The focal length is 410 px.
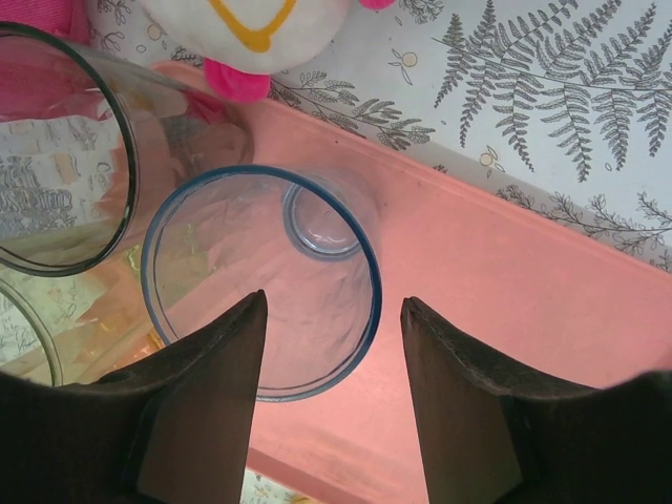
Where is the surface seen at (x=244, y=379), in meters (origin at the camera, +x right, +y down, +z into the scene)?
(-0.026, 0.035, 0.113)

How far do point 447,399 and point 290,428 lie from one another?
0.27m

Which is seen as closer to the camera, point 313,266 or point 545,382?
point 545,382

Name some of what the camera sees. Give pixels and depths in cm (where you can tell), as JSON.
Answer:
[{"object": "tray", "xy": [504, 305], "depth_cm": 26.5}, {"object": "bluish glass", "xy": [264, 273]}]

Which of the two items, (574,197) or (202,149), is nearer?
(202,149)

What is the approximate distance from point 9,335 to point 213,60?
0.31 metres

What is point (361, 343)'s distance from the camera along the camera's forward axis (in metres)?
0.14

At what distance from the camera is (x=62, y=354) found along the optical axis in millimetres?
164

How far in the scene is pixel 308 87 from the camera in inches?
9.88

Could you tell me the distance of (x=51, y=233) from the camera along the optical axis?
0.16m

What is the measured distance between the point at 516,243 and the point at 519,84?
0.09 m

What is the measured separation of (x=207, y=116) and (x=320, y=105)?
78mm

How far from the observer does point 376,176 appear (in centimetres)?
25.6

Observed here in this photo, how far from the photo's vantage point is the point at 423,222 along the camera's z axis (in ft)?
0.85

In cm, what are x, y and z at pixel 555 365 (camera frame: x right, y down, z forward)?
(14.4, 7.6, 27.0)

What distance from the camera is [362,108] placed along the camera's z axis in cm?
24.9

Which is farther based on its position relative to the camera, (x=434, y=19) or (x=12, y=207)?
(x=434, y=19)

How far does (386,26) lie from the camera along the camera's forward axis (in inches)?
9.21
